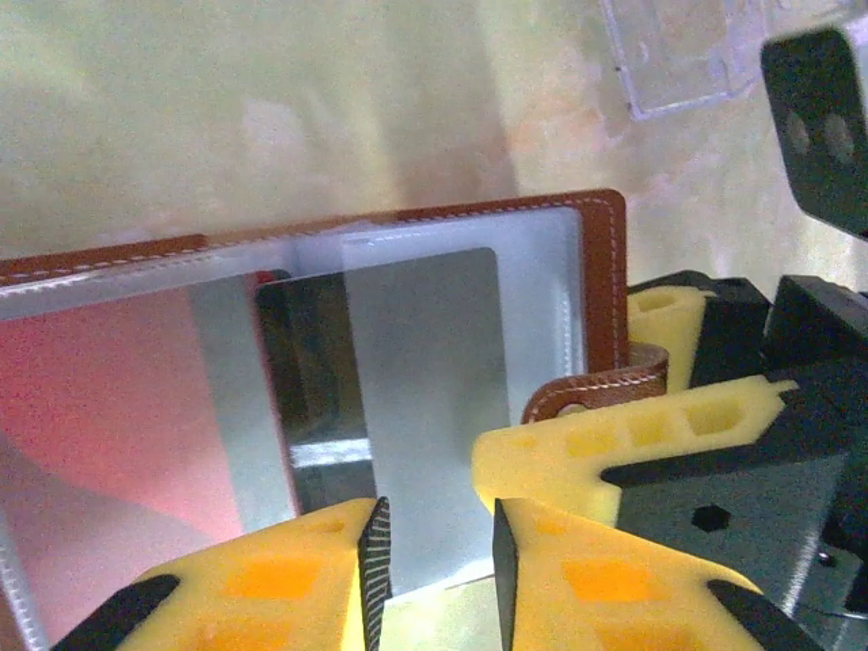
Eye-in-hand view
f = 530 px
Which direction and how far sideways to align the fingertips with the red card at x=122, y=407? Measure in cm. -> 6.1 cm to the left.
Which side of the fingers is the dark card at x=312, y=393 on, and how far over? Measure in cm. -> 2.8 cm to the left.
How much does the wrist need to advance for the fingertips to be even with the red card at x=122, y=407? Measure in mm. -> 11 mm.
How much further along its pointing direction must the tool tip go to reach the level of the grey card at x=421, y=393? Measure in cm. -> 3.4 cm.
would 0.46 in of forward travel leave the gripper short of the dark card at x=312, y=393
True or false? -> True.
